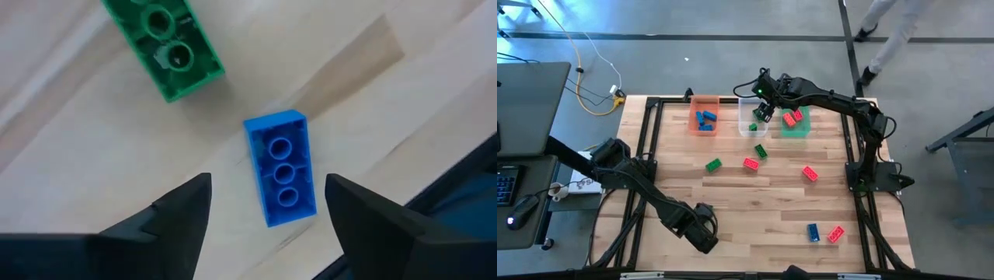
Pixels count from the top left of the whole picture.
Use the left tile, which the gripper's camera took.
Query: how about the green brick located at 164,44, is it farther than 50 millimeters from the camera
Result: yes
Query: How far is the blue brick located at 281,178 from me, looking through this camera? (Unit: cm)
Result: 15.0 centimeters
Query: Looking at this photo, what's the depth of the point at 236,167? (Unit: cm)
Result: 16.6 centimeters
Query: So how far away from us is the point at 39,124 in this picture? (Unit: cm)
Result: 13.8 centimeters
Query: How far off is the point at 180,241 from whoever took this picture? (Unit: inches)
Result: 2.7 inches
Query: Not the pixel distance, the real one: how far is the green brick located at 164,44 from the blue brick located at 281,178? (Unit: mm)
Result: 95 millimeters
